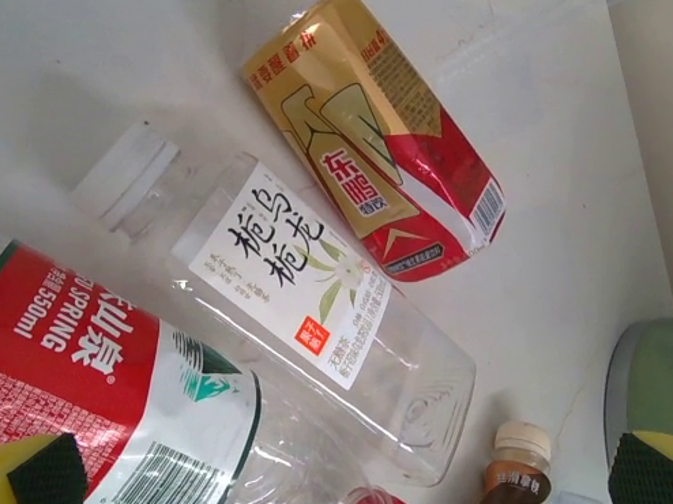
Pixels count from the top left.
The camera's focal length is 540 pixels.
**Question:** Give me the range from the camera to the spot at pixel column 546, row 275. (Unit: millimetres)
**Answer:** roughly 411 mm

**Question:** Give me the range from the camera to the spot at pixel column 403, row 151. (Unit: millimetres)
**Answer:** roughly 240 mm

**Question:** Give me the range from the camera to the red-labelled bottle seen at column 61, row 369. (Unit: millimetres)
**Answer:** roughly 141 mm

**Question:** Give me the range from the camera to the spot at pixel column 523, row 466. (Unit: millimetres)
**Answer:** roughly 304 mm

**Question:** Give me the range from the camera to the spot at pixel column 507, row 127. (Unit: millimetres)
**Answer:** roughly 414 mm

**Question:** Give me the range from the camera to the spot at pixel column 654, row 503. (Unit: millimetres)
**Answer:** roughly 80 mm

